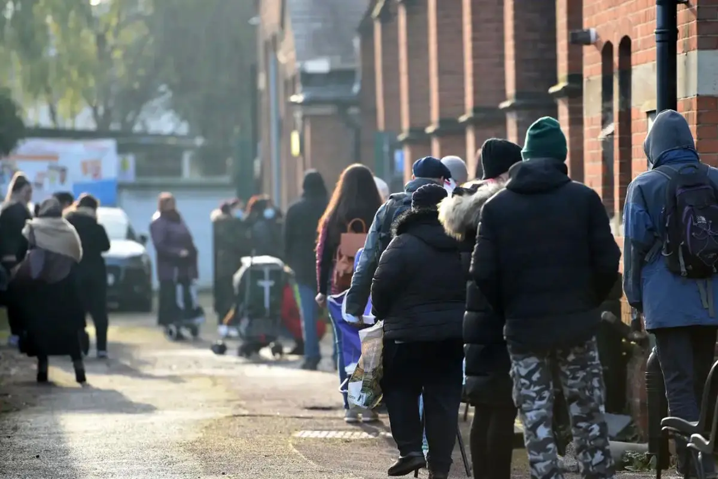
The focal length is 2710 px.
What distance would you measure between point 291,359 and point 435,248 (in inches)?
642

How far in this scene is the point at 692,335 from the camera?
13586mm

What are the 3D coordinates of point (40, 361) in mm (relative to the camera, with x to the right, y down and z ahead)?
(-3007, 1152, 25560)

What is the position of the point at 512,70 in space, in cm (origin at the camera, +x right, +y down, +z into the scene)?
(149, -164, 2638)

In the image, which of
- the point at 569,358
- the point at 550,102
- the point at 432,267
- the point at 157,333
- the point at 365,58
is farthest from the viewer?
the point at 365,58

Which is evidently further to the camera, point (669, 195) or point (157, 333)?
point (157, 333)

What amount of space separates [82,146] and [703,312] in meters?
66.3

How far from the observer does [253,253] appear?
111ft

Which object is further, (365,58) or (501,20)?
(365,58)

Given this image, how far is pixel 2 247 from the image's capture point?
31.0m

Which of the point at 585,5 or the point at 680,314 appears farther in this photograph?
the point at 585,5

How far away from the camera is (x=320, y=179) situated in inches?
1065

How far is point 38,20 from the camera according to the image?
79399 millimetres

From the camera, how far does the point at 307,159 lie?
2065 inches

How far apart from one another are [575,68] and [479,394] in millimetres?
10536

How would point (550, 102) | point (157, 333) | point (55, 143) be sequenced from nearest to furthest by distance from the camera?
point (550, 102) < point (157, 333) < point (55, 143)

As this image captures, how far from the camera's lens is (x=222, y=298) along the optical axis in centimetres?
3806

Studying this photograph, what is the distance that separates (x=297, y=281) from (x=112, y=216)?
27.5 meters

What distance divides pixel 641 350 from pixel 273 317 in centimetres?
1379

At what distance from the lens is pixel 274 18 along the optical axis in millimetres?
69016

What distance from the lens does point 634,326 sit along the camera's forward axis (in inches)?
579

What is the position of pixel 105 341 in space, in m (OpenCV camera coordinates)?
(-2.89, 1.16, 30.79)

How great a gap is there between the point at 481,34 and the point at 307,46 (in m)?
26.4
